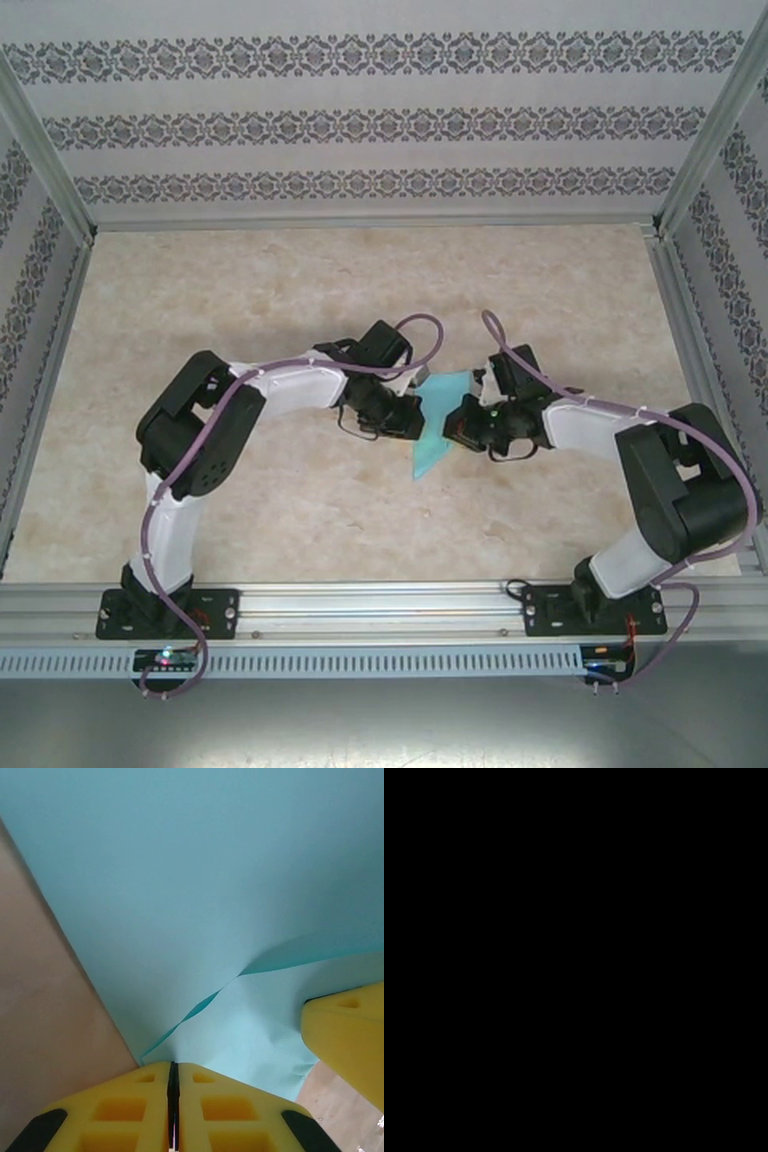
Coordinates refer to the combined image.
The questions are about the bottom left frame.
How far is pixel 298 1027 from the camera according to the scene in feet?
0.352

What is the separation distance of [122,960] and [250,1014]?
48 millimetres

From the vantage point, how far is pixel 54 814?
0.200 ft

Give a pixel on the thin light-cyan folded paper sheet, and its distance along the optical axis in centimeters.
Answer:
(225, 888), 8.9 centimeters

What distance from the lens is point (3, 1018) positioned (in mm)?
64

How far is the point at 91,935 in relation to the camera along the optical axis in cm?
7.1

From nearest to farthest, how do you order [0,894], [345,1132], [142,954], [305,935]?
1. [0,894]
2. [142,954]
3. [305,935]
4. [345,1132]

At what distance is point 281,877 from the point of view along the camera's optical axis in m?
0.101

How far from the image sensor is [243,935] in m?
0.096

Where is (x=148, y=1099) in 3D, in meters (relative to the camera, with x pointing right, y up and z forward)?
(-0.010, -0.031, 0.068)

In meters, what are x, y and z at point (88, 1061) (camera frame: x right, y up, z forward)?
(-0.026, -0.026, 0.078)

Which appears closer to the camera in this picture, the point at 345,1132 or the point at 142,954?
the point at 142,954

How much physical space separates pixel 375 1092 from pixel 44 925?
3.57 inches

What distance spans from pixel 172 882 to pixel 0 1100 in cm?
6.5

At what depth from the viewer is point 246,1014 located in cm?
10.2

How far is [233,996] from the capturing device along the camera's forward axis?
9.9 centimetres

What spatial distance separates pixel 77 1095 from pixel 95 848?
0.180 ft
